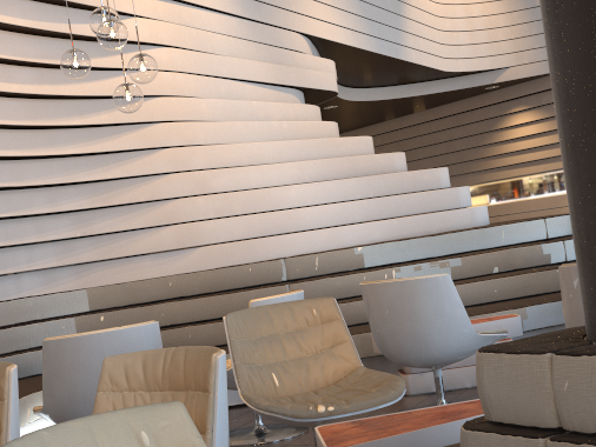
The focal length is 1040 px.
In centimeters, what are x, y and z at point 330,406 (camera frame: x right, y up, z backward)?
(12, -71, -405)

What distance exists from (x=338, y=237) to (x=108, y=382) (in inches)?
186

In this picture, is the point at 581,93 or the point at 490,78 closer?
the point at 581,93

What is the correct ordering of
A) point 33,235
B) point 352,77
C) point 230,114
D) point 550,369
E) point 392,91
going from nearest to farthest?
point 550,369
point 33,235
point 230,114
point 352,77
point 392,91

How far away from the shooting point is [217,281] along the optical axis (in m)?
7.33

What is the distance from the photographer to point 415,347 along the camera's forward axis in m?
5.37

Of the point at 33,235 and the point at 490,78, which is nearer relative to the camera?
the point at 33,235

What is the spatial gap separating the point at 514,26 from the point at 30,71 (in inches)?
368

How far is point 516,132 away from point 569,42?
13.3 meters

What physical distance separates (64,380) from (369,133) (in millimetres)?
13513

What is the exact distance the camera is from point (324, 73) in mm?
9720

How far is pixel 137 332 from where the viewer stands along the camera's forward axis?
15.3 feet

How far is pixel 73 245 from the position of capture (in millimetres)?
7012

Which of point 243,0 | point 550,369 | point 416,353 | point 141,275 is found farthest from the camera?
point 243,0

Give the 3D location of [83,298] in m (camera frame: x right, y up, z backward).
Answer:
(-1.48, -0.52, -7.05)

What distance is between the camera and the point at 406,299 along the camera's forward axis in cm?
533

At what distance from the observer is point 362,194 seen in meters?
8.20

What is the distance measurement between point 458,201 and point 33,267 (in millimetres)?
3590

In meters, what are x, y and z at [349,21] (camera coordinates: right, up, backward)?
(0.51, 2.05, -10.80)

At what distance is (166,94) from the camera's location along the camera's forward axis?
7296 mm

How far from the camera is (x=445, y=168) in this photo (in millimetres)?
8765

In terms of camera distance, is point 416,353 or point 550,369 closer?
point 550,369

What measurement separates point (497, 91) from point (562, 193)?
1783 mm
